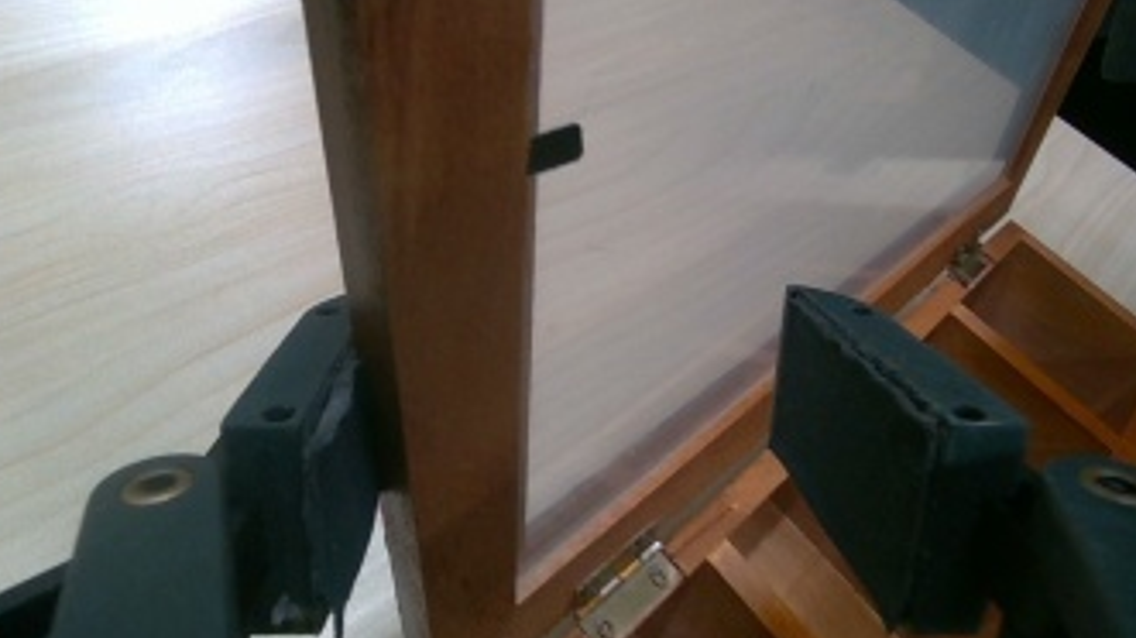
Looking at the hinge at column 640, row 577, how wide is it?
11 mm or so.
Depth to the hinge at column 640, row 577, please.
It's roughly 148 mm from the lens.
